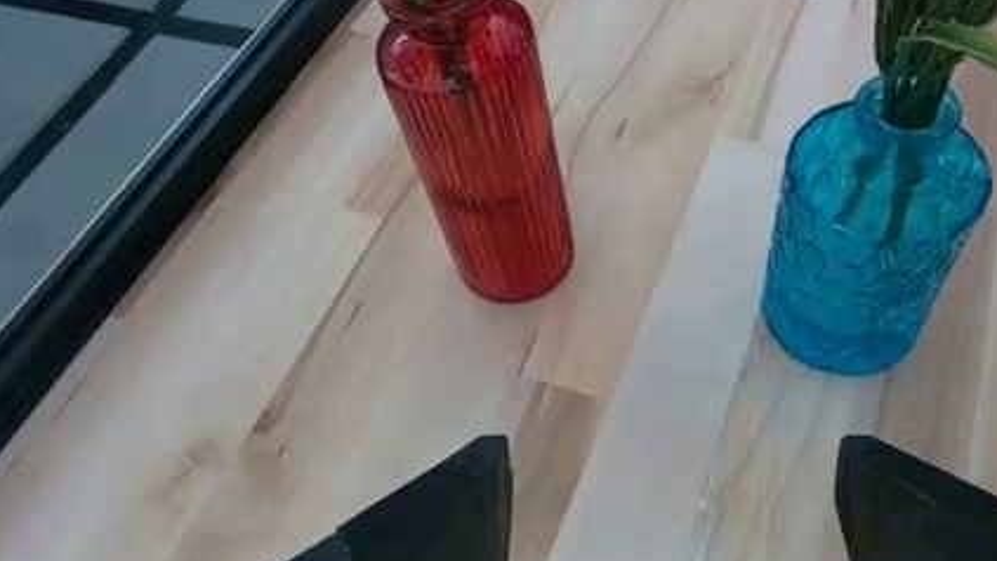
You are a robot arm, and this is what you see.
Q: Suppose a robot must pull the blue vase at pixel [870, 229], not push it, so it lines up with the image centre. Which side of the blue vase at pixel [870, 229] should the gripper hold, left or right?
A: Left
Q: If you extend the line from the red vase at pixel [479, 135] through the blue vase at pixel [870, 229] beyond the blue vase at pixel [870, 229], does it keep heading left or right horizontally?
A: Right
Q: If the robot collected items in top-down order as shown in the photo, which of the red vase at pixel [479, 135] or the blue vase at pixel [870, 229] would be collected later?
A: The blue vase
